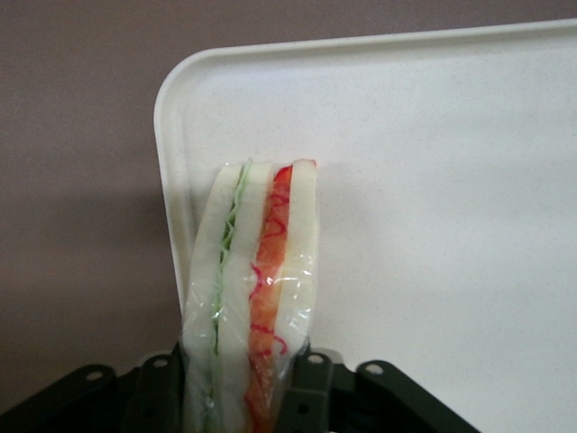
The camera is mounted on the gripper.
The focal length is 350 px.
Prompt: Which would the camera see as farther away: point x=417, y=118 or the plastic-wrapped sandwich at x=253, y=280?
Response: Point x=417, y=118 sits farther back.

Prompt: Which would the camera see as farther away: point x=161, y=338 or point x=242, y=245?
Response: Point x=161, y=338 sits farther back.

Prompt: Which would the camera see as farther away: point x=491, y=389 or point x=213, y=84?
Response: Point x=491, y=389 sits farther back.

